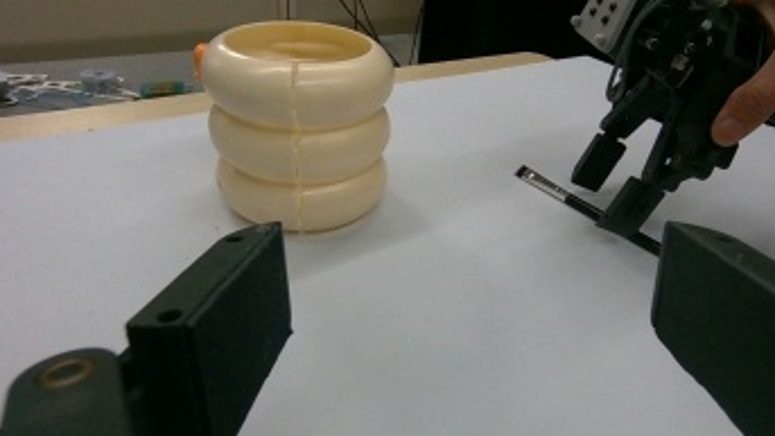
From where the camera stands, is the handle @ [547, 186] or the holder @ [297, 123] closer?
holder

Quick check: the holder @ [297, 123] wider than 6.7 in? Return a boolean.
false

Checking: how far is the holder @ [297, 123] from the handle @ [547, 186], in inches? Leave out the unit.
7.9

